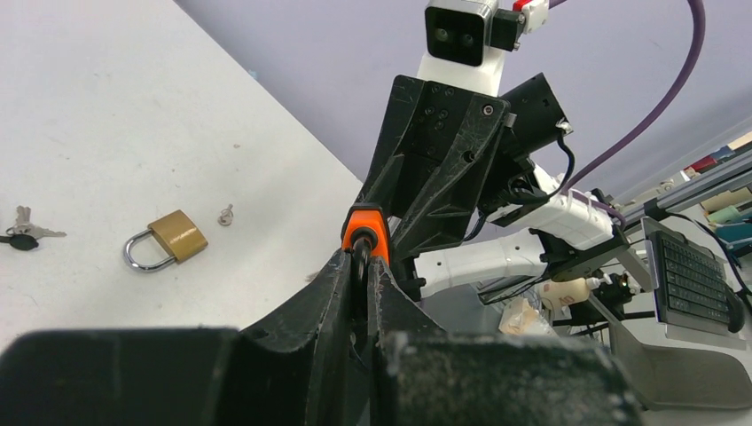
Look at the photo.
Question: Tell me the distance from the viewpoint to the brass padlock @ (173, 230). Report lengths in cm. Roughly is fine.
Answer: It's about 53 centimetres away.

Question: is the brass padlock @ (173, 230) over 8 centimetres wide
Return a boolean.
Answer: false

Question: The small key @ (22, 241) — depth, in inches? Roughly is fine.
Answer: The small key @ (22, 241) sits about 17 inches away.

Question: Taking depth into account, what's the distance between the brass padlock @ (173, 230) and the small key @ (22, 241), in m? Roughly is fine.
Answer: Straight line: 0.16 metres.

